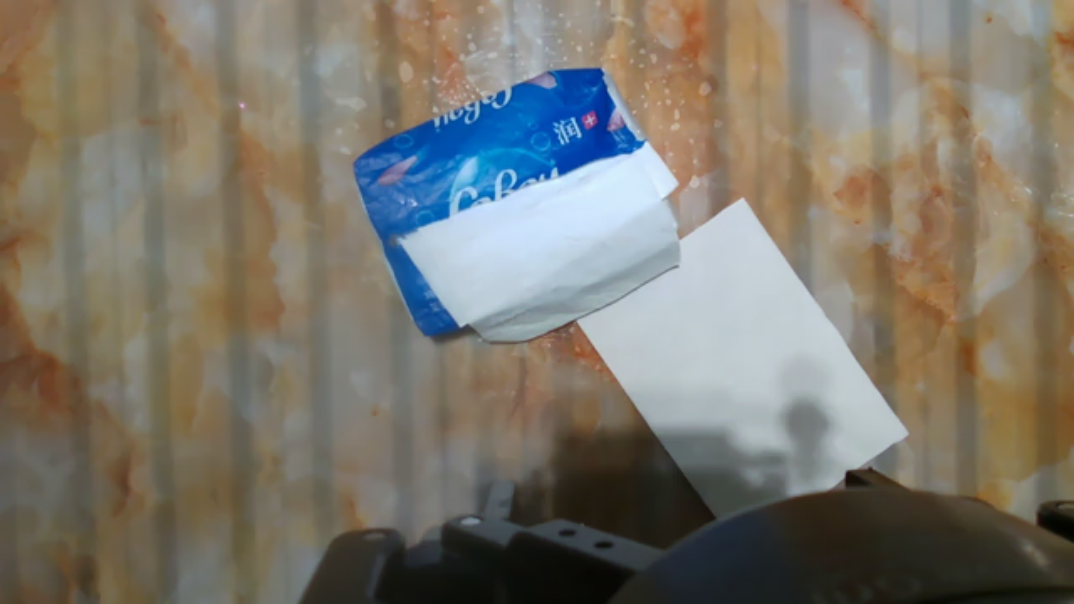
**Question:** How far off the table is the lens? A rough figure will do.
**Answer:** 43 cm

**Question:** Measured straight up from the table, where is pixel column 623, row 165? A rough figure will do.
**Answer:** 4 cm

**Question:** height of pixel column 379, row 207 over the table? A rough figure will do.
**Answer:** 5 cm

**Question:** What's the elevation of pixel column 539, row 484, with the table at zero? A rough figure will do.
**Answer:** 0 cm

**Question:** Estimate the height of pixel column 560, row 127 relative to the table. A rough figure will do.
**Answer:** 3 cm

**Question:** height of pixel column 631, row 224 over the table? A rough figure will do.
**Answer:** 4 cm

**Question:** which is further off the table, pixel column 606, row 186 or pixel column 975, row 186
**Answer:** pixel column 606, row 186

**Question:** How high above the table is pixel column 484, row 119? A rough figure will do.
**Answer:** 3 cm

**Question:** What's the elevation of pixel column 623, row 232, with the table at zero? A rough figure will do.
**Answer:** 4 cm

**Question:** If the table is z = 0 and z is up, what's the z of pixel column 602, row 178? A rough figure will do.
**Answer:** 4 cm

